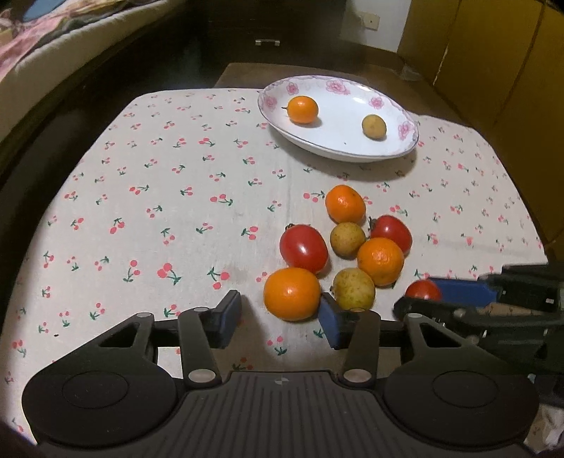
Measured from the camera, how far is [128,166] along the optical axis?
0.23 metres

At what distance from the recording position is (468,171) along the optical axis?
28.0 centimetres

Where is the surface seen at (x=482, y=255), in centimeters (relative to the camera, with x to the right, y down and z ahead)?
(20.4, 1.8, 20.9)

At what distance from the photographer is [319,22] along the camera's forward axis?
0.73m

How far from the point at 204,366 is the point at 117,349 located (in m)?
0.03

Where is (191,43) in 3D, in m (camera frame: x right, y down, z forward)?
(-0.323, -0.702, 0.720)

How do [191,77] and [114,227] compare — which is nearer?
[114,227]

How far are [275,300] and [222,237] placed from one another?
72mm

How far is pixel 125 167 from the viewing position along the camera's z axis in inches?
9.10

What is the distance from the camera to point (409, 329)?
8.2cm

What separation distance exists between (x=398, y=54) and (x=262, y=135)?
1390mm

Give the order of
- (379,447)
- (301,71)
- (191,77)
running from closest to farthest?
1. (379,447)
2. (301,71)
3. (191,77)

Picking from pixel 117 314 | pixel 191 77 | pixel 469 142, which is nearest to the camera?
pixel 117 314

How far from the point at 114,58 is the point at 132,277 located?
1.386 ft

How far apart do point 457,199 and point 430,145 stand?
0.320 feet

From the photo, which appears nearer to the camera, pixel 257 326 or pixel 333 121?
pixel 257 326

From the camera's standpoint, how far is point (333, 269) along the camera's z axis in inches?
7.50

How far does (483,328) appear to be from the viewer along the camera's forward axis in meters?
0.10

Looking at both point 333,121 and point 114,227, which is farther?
point 333,121

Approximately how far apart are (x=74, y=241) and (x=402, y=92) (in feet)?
4.32

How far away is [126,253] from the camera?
7.06 inches

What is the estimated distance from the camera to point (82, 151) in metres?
0.27

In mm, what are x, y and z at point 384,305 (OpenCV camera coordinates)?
(76, 50, 177)
